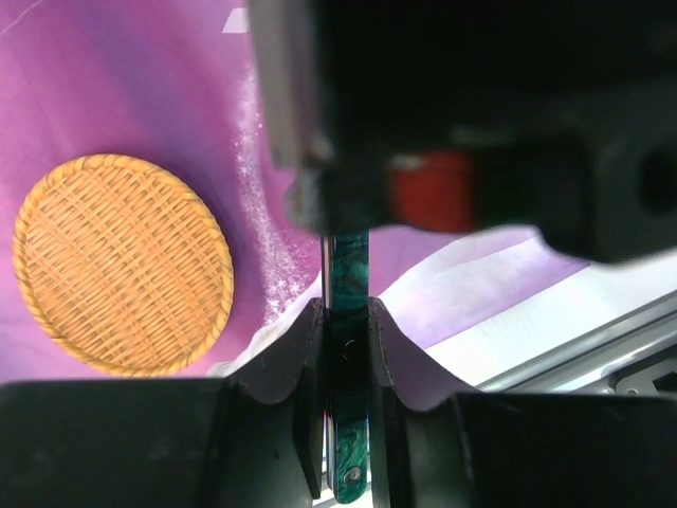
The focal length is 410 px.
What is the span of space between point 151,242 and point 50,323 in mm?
113

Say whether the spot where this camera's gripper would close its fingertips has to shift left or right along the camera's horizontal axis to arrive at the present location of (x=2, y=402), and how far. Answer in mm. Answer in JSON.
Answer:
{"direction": "left", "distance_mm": 29}

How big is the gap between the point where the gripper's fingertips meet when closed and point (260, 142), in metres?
0.192

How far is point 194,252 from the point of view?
0.315 m

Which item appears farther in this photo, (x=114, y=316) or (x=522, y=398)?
(x=114, y=316)

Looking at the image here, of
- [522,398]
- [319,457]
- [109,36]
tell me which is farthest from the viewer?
[109,36]

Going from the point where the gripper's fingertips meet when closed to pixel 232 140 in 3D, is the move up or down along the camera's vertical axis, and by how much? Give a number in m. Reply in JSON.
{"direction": "up", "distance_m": 0.103}

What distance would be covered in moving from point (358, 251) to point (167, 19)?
0.274 meters

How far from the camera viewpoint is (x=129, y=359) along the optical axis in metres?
0.338

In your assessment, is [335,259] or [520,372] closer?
[335,259]

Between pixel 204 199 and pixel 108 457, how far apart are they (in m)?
0.302

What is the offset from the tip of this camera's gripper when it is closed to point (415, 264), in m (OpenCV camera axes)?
(0.052, -0.012, 0.160)

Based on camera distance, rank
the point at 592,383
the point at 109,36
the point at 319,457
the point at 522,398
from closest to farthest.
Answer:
1. the point at 522,398
2. the point at 319,457
3. the point at 109,36
4. the point at 592,383

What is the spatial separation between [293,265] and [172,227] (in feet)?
0.313

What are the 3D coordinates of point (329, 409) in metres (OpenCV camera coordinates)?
(-0.004, 0.044, 0.119)

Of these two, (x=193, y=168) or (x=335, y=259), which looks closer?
(x=335, y=259)

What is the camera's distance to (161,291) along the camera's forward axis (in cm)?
33.0

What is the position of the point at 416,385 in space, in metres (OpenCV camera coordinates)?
(0.013, 0.024, 0.074)

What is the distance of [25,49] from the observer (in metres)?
0.303

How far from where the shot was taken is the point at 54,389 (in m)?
0.034

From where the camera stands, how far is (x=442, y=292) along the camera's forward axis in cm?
31.3

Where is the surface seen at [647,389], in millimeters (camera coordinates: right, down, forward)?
(25, 11, 34)

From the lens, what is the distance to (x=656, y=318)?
1.004ft

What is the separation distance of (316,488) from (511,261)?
255 millimetres

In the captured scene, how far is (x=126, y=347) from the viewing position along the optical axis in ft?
1.109

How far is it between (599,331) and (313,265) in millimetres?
224

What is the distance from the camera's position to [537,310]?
311 millimetres
